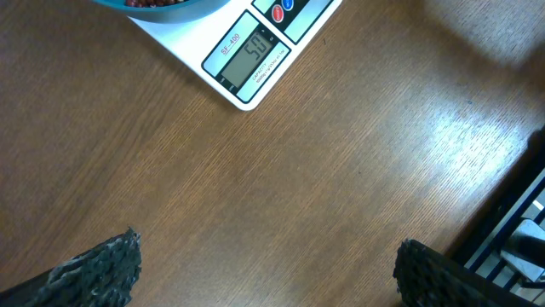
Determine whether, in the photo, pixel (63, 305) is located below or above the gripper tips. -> Below.
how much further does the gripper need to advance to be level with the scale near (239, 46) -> 7.9 in.
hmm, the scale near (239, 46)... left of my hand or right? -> Left.
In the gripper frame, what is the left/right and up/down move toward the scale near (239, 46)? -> Left 1.2 in / up 1.9 in.
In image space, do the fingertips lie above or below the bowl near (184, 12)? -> Below.
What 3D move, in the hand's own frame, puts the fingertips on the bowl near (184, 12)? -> Left 2.5 in / up 3.0 in / forward 5.9 in.
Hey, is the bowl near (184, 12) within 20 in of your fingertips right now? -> Yes.
